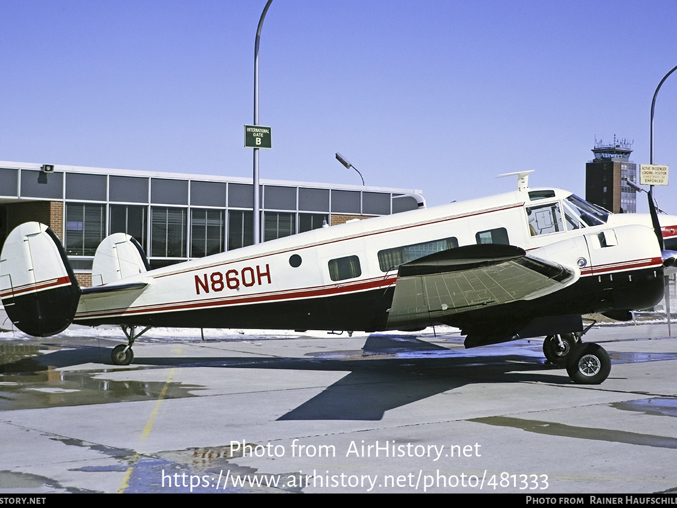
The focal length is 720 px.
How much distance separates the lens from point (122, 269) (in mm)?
15841

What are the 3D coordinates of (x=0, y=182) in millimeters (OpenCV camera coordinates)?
(-13795, -2913, 29610)

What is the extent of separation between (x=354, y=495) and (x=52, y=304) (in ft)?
30.6

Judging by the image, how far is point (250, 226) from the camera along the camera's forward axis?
34.3 m

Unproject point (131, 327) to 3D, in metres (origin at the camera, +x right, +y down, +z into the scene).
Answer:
(-4.18, 1.49, 14.60)

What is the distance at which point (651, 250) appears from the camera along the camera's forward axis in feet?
39.5

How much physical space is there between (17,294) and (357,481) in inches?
373

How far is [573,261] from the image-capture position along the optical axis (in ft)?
39.8

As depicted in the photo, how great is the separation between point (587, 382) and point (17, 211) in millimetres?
27975

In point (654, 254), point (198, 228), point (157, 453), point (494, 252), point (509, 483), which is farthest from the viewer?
point (198, 228)

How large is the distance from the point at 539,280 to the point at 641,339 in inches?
434

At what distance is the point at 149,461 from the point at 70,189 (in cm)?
2570

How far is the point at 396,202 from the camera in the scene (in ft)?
122

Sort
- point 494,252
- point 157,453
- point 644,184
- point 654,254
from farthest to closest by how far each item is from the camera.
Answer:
point 644,184, point 654,254, point 494,252, point 157,453

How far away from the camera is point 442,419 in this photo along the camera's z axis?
9408 millimetres

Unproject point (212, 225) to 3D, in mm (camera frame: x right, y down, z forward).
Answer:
(-5817, -1309, 33175)

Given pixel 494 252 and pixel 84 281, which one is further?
pixel 84 281

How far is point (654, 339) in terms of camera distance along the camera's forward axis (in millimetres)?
20357

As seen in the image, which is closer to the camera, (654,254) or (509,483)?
(509,483)

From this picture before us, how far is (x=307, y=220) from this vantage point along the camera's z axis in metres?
35.1

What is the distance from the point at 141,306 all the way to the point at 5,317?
44.3 feet

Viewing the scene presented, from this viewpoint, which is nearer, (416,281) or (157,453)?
(157,453)

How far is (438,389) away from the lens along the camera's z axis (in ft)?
38.9
